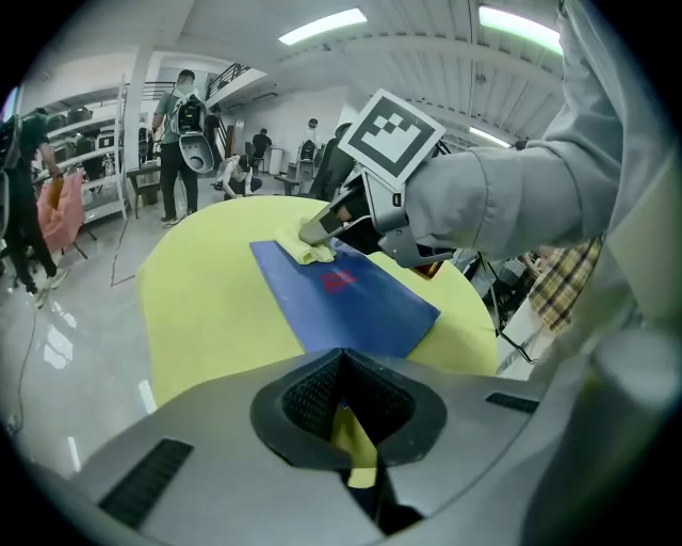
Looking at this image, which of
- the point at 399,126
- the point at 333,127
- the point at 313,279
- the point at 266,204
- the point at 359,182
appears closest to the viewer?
the point at 399,126

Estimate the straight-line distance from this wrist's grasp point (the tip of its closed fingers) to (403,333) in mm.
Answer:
75

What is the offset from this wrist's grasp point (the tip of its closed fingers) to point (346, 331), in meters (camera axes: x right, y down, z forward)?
(-0.003, 0.001, 0.030)

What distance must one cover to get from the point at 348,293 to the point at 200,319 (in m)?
0.15

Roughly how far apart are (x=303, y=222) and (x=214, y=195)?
136.25 inches

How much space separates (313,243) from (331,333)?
0.12 meters

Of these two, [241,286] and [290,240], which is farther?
[290,240]

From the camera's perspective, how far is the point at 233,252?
0.18m

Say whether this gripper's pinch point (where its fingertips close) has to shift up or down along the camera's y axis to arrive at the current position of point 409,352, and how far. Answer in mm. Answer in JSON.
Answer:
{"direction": "down", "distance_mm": 29}

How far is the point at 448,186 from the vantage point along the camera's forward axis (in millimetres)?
107

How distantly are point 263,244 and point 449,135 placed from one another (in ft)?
18.31

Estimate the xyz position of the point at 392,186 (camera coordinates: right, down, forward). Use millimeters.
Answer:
(40, -66, 114)

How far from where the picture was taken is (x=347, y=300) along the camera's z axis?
0.565 ft

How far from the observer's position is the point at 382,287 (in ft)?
0.69

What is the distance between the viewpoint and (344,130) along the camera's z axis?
38.64 inches

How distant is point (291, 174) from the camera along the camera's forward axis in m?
3.69

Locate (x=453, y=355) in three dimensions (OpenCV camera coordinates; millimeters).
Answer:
(133, 101, 155)

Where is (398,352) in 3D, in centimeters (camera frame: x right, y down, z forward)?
(5.3, 7.7, 13.7)

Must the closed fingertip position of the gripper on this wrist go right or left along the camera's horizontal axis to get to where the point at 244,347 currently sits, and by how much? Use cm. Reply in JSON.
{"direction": "left", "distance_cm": 8.0}

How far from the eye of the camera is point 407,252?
159 millimetres

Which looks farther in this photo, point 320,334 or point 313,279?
point 313,279

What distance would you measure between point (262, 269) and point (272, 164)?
5.02 metres

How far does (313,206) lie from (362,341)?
1.380ft

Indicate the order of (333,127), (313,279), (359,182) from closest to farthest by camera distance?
1. (359,182)
2. (313,279)
3. (333,127)

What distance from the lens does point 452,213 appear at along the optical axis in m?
0.12

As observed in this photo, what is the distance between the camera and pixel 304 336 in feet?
0.41

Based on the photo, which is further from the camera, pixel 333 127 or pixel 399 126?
pixel 333 127
